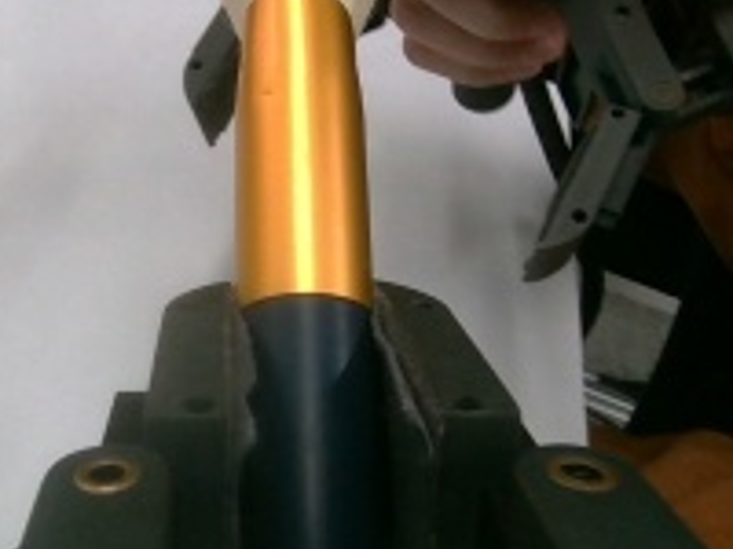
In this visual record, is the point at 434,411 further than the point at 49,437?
No

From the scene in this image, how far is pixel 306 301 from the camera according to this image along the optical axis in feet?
0.27

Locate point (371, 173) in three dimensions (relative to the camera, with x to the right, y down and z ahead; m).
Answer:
(0.001, -0.047, 0.381)

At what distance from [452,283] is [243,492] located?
0.26 metres

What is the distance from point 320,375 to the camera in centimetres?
8.0

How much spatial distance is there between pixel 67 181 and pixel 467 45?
15.2 cm

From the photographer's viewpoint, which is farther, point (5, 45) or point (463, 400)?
point (5, 45)

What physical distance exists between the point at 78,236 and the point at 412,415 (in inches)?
8.95

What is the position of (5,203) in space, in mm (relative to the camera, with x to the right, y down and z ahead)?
(-130, -26, 270)

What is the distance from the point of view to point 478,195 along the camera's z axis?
404 millimetres

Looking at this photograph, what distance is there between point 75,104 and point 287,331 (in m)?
0.29

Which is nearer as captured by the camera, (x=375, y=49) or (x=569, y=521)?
(x=569, y=521)

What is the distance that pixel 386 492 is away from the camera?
0.08 m

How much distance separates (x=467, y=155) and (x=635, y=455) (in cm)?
17.1

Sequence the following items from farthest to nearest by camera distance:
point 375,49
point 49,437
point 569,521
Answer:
point 375,49
point 49,437
point 569,521

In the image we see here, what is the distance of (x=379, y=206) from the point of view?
0.36m

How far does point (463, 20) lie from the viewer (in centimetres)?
25.1

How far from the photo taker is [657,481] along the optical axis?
36.2 centimetres

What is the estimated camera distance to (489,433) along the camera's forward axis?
6.9cm

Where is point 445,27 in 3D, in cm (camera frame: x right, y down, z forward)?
(2.3, -7.8, 26.2)

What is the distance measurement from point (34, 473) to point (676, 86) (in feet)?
0.60

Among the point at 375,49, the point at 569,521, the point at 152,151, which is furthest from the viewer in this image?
the point at 375,49

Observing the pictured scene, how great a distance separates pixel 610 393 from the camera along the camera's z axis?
1.49 meters
